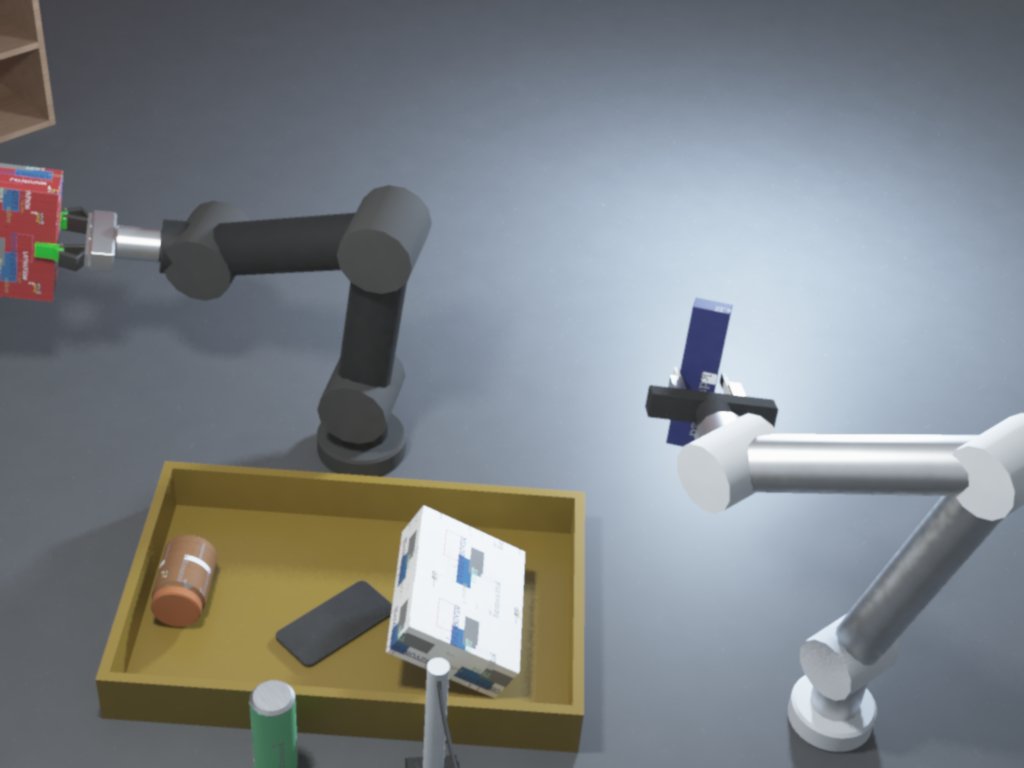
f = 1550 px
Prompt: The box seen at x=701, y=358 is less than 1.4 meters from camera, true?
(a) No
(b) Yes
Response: (a) No

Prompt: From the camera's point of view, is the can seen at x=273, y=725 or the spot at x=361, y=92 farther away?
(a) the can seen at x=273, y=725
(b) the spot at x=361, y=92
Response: (b) the spot at x=361, y=92

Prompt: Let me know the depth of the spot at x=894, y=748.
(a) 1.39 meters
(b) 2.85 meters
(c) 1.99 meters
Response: (c) 1.99 meters

